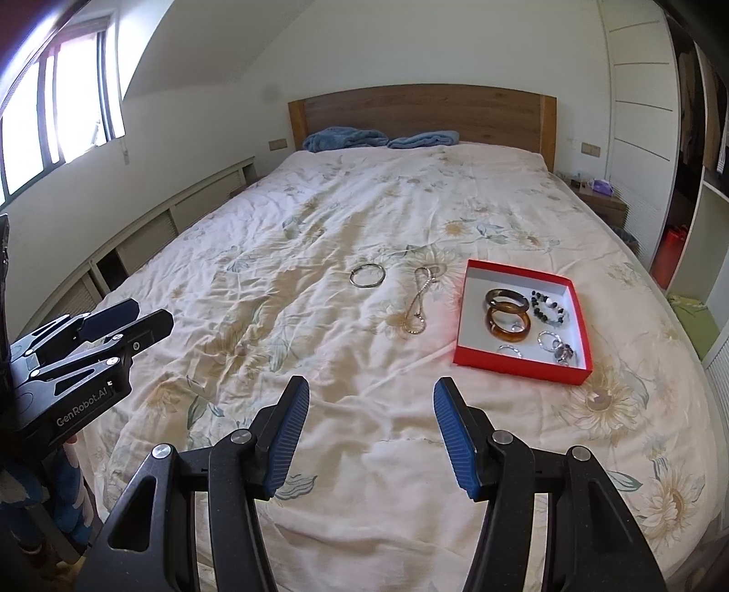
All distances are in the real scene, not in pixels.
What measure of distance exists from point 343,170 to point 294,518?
1.36 m

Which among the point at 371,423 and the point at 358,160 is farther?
the point at 358,160

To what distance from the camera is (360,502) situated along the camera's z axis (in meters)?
0.24

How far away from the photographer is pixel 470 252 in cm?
56.5

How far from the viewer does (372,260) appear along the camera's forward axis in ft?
1.93

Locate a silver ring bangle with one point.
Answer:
(367, 276)

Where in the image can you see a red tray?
[465, 314]

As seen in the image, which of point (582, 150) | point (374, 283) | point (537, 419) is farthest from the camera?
point (582, 150)

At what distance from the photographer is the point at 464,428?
0.08 metres

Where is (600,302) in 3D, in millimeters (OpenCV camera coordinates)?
(425, -16, 394)

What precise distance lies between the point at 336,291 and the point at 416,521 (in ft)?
1.32

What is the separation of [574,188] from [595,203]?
0.546ft

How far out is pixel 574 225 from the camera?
2.173 feet

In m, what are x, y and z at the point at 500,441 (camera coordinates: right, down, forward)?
(0.039, 0.040, 0.073)

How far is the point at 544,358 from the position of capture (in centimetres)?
35.2

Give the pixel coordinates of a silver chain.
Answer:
(418, 304)

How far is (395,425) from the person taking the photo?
310 mm

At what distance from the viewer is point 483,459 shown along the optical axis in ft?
0.22

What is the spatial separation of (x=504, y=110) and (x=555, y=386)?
1.81m
